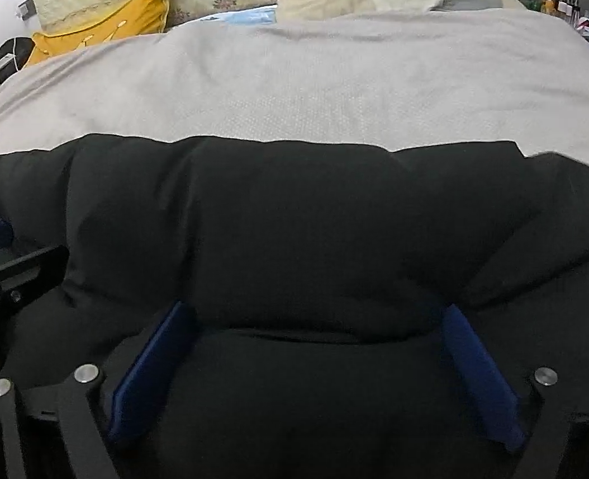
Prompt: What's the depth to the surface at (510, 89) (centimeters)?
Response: 35.3 centimeters

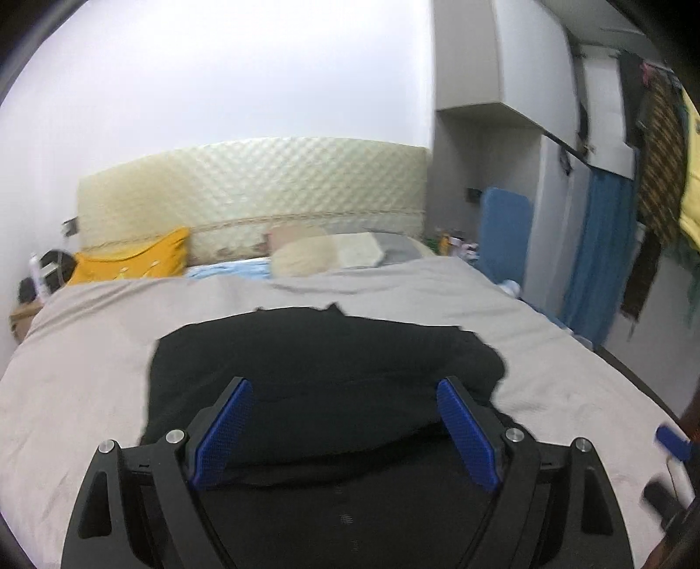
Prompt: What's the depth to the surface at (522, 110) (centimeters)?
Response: 75.1 centimeters

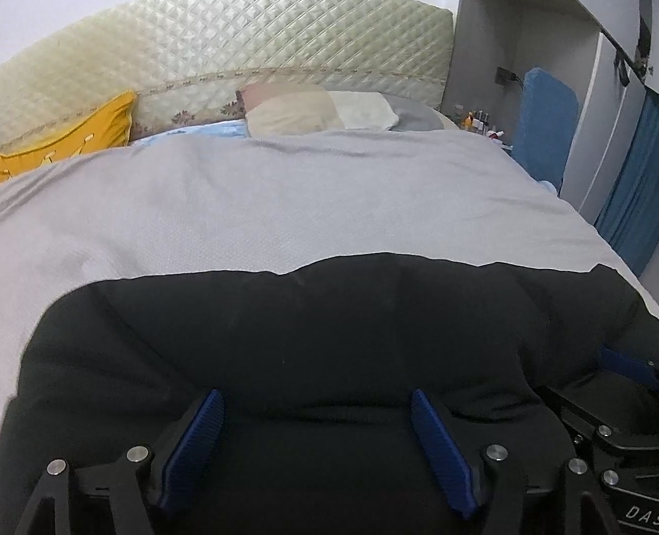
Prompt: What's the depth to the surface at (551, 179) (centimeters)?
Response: 92.7 centimeters

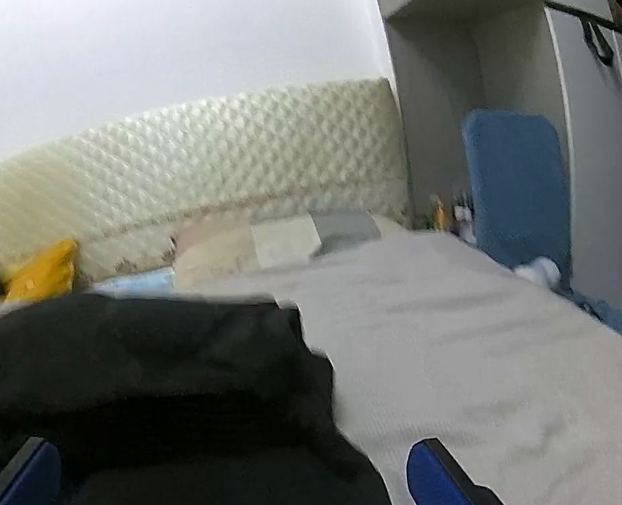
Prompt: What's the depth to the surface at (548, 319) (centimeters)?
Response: 59.9 centimeters

